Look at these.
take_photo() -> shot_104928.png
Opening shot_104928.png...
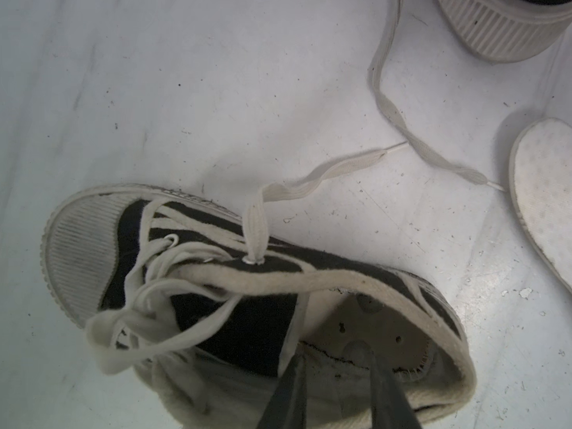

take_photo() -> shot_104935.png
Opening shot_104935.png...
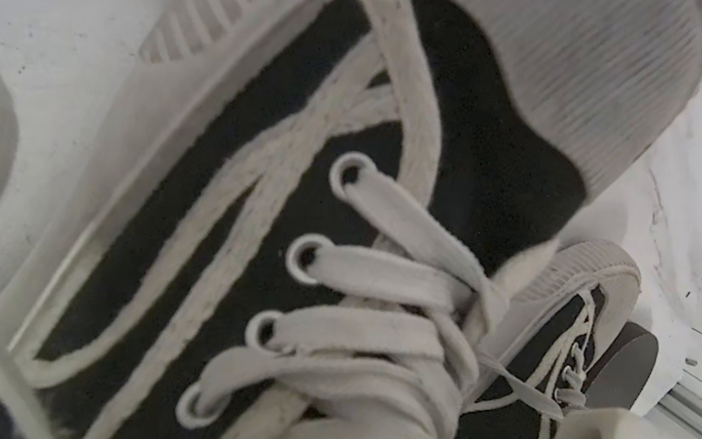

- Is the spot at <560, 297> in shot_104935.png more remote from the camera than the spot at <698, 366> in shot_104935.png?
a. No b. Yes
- a
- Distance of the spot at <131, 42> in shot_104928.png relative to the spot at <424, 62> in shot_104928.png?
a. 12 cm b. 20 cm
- b
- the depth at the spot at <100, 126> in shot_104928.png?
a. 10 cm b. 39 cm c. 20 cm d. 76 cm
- c
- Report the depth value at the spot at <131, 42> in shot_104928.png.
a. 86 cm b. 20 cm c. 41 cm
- b
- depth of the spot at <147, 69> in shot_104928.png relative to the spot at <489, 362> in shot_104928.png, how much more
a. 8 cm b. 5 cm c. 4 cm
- c
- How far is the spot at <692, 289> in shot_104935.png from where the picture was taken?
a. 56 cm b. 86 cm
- a
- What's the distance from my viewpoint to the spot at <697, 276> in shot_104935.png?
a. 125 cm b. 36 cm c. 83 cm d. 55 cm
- d
